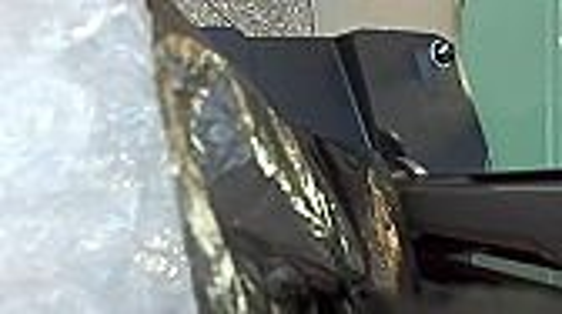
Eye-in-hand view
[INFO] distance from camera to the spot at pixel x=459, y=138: 55 centimetres
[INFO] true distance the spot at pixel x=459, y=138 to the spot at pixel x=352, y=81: 22 centimetres
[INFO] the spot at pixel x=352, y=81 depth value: 54 centimetres
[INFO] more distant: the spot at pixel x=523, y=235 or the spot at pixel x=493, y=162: the spot at pixel x=493, y=162
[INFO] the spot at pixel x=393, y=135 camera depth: 51 centimetres
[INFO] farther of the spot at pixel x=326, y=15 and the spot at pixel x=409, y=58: the spot at pixel x=326, y=15
